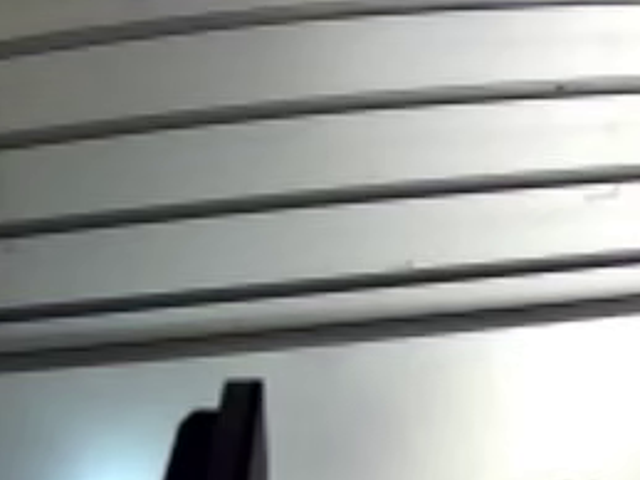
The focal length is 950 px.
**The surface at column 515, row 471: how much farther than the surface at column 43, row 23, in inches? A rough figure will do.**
3 inches

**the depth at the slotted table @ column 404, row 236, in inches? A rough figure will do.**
21 inches

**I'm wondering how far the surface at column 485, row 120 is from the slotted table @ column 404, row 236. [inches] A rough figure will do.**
3 inches

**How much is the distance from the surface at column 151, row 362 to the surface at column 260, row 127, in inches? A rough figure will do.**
6 inches

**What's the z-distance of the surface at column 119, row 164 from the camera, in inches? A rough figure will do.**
20 inches

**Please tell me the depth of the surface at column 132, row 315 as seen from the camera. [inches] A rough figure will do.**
21 inches

